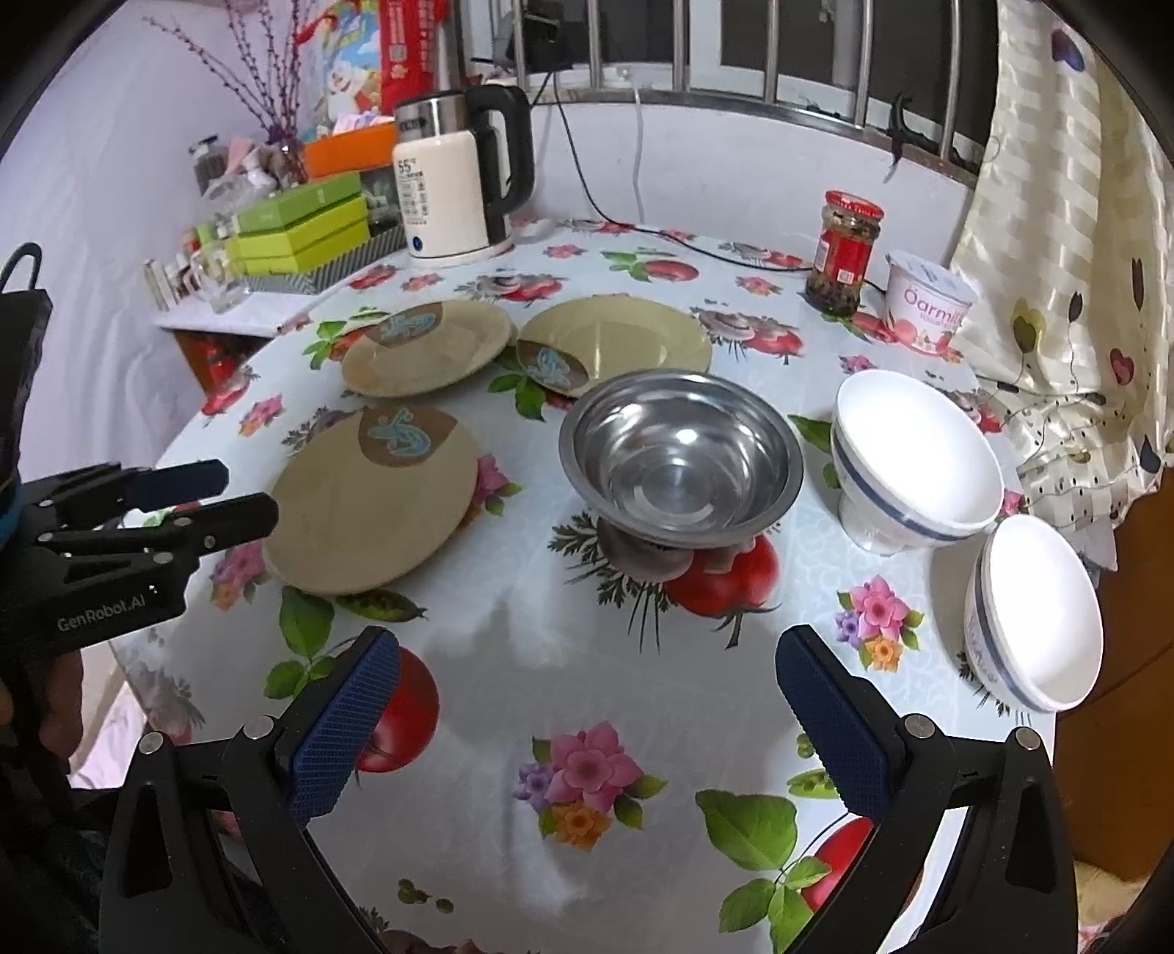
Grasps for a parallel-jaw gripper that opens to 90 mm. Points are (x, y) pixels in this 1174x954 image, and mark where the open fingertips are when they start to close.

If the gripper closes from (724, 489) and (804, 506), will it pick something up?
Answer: Yes

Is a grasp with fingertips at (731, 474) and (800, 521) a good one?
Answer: No

